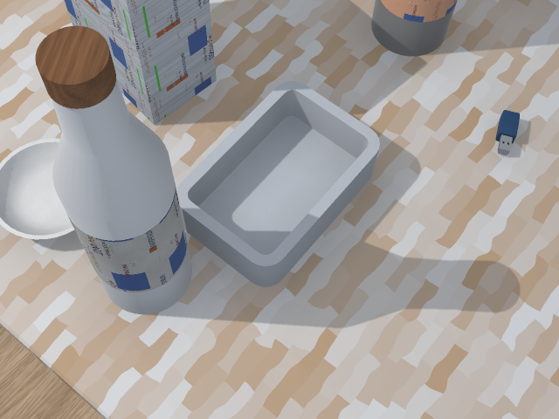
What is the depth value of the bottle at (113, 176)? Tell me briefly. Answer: Its depth is about 37.3cm.
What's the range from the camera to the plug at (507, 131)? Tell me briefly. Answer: The depth is 56.8cm.
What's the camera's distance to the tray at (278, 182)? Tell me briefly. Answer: Approximately 55.7cm.
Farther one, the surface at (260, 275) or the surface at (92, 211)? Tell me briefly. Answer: The surface at (260, 275) is deeper.
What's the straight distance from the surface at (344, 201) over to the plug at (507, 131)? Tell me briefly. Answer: Looks like 13.3cm.
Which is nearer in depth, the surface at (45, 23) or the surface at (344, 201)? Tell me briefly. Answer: The surface at (344, 201), by the look of it.
